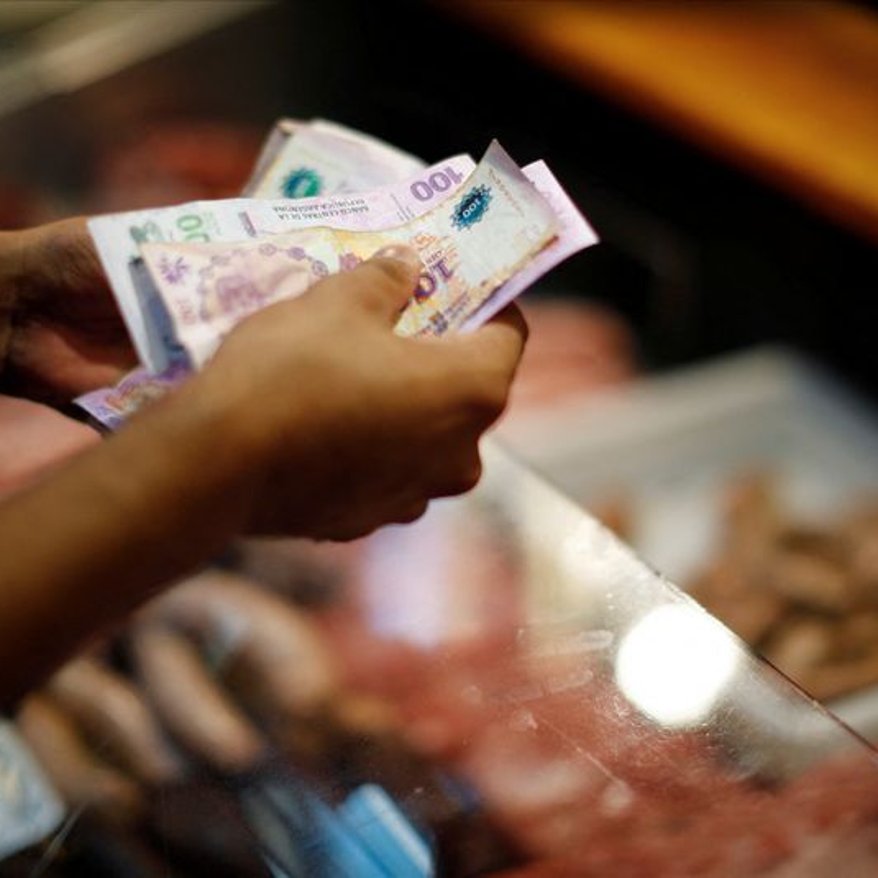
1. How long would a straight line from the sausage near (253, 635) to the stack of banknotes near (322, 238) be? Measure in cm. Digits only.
21.1
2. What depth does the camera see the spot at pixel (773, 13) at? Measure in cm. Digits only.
109.1
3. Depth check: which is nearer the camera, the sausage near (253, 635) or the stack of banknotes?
stack of banknotes
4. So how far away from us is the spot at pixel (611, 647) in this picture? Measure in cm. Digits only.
66.2
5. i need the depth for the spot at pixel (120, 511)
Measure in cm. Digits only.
55.1
